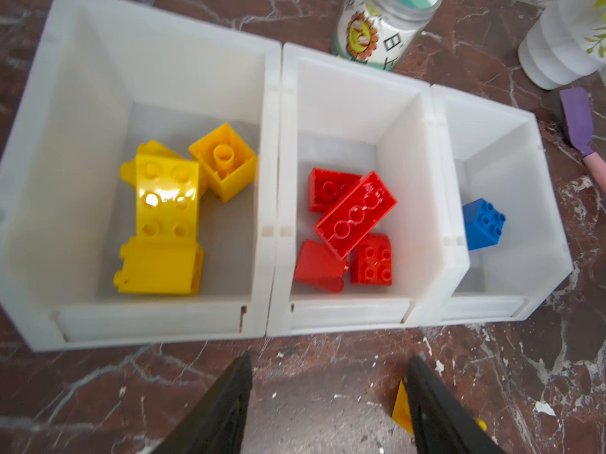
Suppose a toy car drives from the smooth white plastic bin seen at (138, 74) straight to the photo's left side. Does it have to cross the middle of the photo? Answer: no
If the image were mistakenly rotated 180 degrees, which side of centre would the smooth white plastic bin seen at (138, 74) land on, left or right? Answer: right
